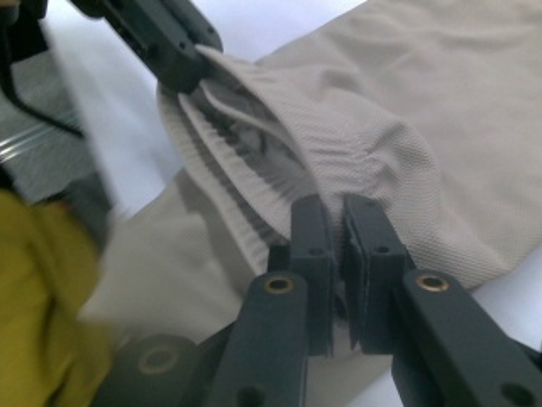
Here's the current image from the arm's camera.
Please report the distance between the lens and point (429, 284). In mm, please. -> roughly 69 mm
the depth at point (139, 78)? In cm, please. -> roughly 23.7 cm
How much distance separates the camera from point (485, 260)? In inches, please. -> roughly 4.9 in
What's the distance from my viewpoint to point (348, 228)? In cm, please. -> roughly 9.0 cm
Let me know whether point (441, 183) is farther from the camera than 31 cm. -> no
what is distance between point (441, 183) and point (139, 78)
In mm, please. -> roughly 189 mm
